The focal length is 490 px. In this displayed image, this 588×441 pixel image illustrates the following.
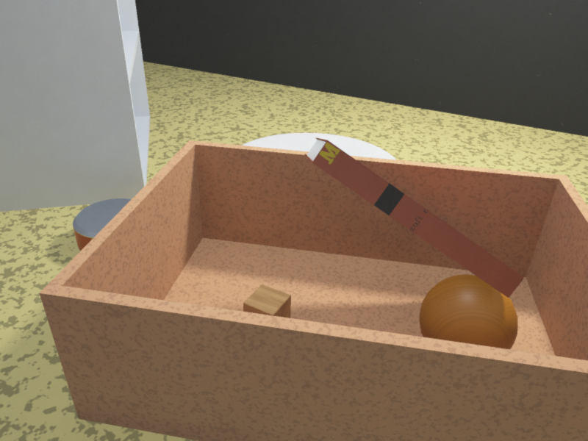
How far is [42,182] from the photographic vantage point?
61.0 centimetres

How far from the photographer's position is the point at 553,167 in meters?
0.78

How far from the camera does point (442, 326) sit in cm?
38.0

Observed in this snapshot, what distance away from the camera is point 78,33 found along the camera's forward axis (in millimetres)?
536

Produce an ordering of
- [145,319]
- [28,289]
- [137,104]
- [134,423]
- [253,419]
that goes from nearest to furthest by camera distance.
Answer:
1. [145,319]
2. [253,419]
3. [134,423]
4. [28,289]
5. [137,104]

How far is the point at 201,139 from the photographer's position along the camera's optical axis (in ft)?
2.77

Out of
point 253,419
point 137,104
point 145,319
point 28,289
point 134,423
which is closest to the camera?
point 145,319

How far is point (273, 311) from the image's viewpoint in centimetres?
42.0

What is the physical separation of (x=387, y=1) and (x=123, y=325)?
0.87 m

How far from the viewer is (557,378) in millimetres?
263

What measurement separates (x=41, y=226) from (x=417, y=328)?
1.487 feet

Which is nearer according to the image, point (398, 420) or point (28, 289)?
point (398, 420)

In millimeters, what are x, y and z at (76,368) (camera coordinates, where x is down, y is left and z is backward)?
(101, 149, -332)

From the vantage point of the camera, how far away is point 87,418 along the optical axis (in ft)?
1.18

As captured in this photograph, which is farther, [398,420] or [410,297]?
[410,297]

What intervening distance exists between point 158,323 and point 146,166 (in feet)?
1.55

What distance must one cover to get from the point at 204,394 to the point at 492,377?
0.587ft

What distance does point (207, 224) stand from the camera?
0.56 meters

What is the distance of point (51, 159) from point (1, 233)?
0.342 ft

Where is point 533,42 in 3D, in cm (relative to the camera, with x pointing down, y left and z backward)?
(-31.9, -43.2, -87.6)

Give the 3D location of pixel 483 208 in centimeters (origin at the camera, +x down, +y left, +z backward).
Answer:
(-1.2, -19.1, -49.0)

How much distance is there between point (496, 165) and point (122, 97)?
0.57 metres

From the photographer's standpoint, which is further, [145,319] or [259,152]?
[259,152]
